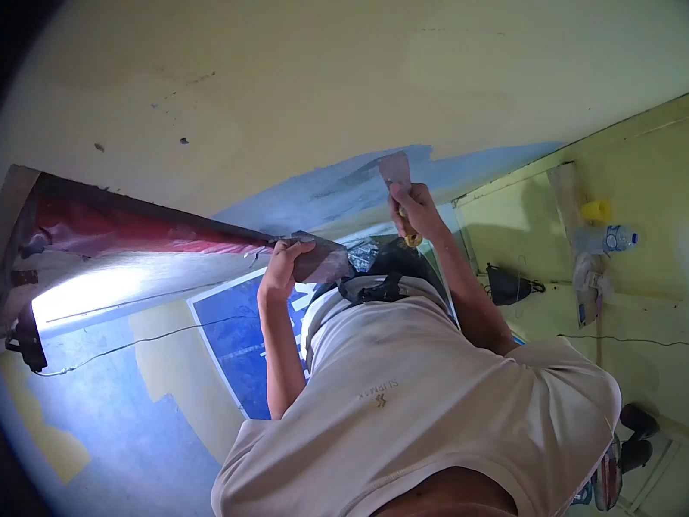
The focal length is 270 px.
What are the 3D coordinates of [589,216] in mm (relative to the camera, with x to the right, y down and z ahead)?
(883, -157, 641)

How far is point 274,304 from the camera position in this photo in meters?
0.440

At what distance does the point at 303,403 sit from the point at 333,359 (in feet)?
0.239

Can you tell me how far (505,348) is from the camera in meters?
0.384

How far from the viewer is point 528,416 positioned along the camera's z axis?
14.7 centimetres

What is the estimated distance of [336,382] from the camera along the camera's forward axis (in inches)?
10.19

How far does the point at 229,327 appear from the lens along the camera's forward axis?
208.5 centimetres

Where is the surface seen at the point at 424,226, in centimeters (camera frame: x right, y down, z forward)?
(13.4, -5.5, 43.0)

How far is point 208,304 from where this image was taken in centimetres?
217.1

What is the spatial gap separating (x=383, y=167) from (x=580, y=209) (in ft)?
2.981

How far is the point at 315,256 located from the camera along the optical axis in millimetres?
460

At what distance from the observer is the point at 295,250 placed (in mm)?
437

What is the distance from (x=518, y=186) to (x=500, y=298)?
0.813 m

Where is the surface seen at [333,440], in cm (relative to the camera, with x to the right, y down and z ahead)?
(-1.4, 15.5, 18.8)

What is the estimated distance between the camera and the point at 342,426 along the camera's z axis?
20.0 centimetres
